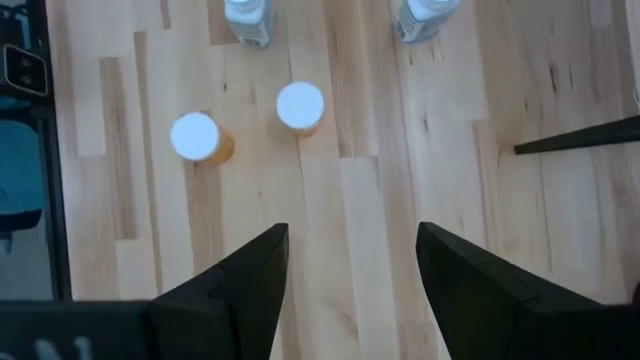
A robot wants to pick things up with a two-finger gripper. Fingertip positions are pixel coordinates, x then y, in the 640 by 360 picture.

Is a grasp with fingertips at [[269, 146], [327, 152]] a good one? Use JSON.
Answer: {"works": false, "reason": "slips"}

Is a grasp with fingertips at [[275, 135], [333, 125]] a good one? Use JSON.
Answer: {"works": true}

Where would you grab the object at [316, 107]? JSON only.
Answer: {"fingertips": [[271, 121], [333, 105]]}

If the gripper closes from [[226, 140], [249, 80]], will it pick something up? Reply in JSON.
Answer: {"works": false, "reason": "finger_hits_object"}

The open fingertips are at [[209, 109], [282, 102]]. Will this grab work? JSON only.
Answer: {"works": false, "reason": "slips"}

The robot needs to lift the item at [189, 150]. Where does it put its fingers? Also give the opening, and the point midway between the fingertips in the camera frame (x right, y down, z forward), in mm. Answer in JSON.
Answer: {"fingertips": [[194, 171], [219, 112]], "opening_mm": 66, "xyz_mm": [-120, -43, 333]}

